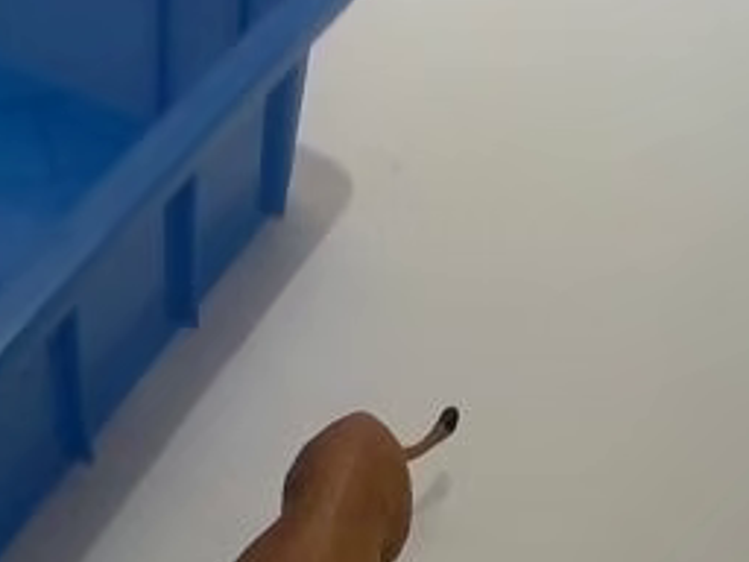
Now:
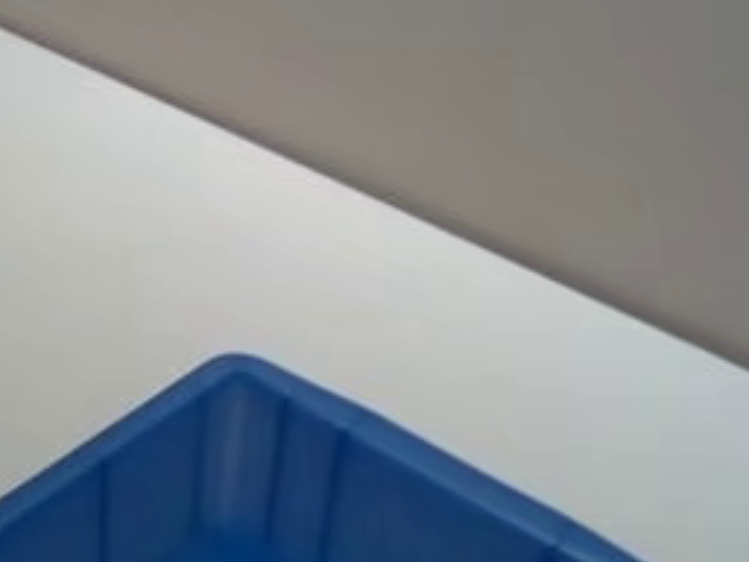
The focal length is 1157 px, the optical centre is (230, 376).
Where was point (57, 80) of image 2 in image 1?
out of view
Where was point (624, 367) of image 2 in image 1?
out of view
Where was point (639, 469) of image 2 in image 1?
out of view
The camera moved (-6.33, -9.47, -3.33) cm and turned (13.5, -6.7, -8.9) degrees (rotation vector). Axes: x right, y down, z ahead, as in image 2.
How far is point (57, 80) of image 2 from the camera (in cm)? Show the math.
In image 1: out of view, so can't triangulate
Depth ≈ 72.8 cm
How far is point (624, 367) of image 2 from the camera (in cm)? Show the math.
In image 1: out of view, so can't triangulate
Depth ≈ 52.8 cm
